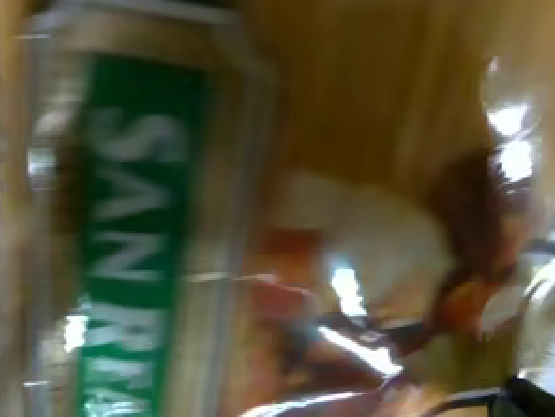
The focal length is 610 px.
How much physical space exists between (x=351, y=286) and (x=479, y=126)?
23 mm

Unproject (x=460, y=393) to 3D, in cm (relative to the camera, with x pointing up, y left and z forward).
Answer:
(-2.6, -2.6, 8.9)

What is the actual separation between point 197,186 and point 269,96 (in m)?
0.013

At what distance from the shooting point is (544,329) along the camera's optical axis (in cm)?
11.6

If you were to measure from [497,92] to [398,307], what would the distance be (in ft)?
0.093

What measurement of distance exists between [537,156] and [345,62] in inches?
0.98

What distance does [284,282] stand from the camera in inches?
2.86

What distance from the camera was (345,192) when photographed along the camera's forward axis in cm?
6.8

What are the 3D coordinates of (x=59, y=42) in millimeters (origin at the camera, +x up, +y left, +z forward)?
(16, 22, 59)

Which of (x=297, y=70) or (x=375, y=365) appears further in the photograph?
(x=375, y=365)

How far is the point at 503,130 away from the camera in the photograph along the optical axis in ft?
0.218

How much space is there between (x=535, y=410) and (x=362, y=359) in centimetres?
2.8

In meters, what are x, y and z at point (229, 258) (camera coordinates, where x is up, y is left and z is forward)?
(-0.006, 0.006, 0.070)

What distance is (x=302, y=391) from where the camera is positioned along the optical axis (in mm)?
81

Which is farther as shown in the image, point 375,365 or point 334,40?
point 375,365

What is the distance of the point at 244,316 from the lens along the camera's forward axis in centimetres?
7.4

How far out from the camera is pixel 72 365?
7.8cm

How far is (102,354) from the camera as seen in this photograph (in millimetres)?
76

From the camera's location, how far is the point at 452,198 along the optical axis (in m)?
0.070
